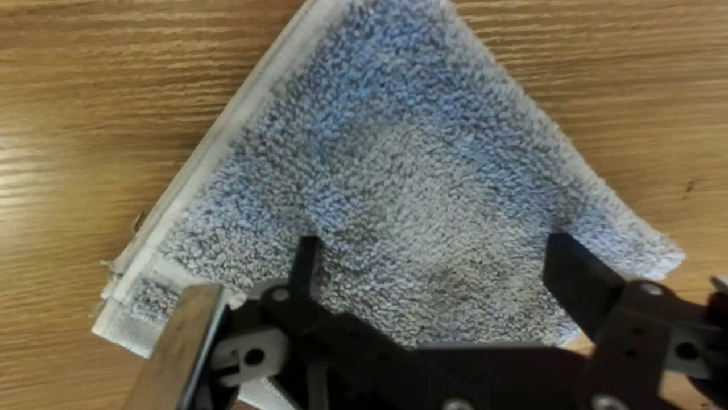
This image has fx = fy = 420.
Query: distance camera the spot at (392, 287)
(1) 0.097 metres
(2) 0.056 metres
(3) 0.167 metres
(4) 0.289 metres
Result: 3
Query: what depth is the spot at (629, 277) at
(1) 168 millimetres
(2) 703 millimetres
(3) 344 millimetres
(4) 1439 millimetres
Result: 1
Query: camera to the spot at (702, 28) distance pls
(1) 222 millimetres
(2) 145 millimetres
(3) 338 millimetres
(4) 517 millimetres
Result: 2
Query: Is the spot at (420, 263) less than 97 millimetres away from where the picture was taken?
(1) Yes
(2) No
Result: 2
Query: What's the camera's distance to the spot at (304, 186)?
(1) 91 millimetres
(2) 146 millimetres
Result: 2
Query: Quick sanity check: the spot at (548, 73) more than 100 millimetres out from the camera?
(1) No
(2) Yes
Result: 2
